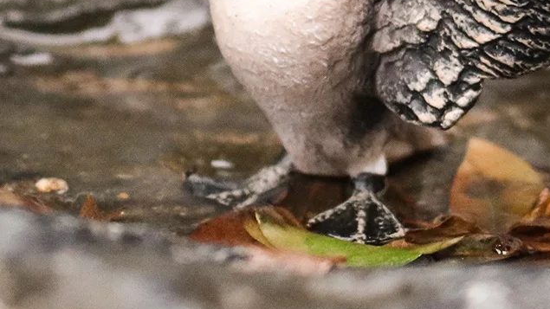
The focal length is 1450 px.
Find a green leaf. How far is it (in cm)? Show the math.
Pixel: (335, 246)
Opposite edges: (250, 232), (453, 244)
Span in pixels = √((453 - 250)² + (244 - 232)²) = 203 px
Physical span ≈ 2.9 cm
Distance = focal length · physical span / span in pixels = 1450 · 2.9 / 203 = 20.7 cm
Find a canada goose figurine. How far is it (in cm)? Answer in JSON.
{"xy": [416, 3], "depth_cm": 22.5}
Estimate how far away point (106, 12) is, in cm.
30.6
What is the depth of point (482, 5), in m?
0.216
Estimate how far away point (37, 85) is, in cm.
27.1
